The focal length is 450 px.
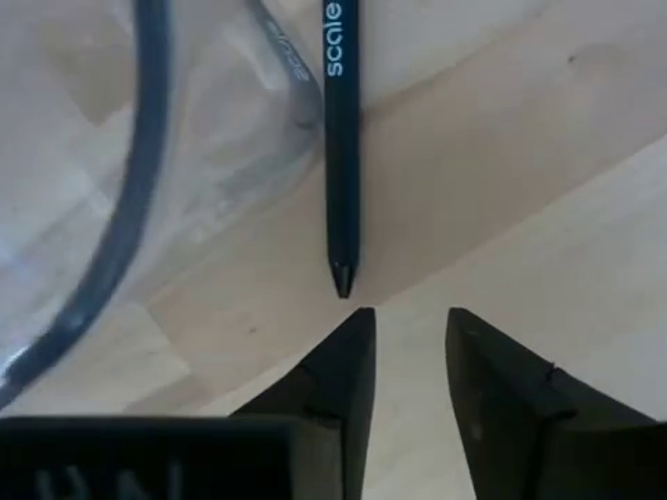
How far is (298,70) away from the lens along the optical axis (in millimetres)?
133

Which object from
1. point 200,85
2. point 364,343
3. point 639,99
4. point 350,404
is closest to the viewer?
point 350,404

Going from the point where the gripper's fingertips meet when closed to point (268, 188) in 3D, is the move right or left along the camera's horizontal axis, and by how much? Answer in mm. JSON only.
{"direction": "left", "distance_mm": 39}

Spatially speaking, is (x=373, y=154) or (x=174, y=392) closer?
(x=373, y=154)

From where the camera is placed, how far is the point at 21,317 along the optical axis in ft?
0.553

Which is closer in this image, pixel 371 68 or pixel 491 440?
pixel 491 440

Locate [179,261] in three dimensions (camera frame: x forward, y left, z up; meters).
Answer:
(0.153, 0.050, -0.004)

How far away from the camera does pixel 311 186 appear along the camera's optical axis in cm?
13.9

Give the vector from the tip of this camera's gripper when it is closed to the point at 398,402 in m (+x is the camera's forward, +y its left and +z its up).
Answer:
(0.041, -0.003, -0.031)

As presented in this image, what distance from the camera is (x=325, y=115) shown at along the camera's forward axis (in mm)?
130

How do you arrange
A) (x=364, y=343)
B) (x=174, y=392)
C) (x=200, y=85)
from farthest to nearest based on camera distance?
(x=174, y=392)
(x=200, y=85)
(x=364, y=343)

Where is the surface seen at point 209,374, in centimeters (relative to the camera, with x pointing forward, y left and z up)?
(16.0, 4.3, -4.3)

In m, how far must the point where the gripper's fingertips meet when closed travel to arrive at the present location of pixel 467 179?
0.051

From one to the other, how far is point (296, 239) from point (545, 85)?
86mm

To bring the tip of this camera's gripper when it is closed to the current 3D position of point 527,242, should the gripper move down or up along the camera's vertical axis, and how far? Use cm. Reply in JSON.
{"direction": "up", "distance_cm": 2.3}

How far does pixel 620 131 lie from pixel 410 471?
12.8 centimetres

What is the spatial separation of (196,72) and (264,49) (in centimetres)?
2.2

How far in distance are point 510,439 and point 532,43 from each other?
0.344ft

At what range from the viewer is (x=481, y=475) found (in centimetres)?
8.1

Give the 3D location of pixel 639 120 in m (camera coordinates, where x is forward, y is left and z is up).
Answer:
(0.118, -0.085, 0.036)

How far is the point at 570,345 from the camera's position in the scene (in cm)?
13.5

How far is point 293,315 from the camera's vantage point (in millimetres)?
149

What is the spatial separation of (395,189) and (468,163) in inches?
0.90

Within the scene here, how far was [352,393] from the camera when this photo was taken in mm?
65

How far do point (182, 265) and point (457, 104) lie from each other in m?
0.101

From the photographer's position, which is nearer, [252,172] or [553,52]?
[553,52]

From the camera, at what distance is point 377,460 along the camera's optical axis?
0.156 metres
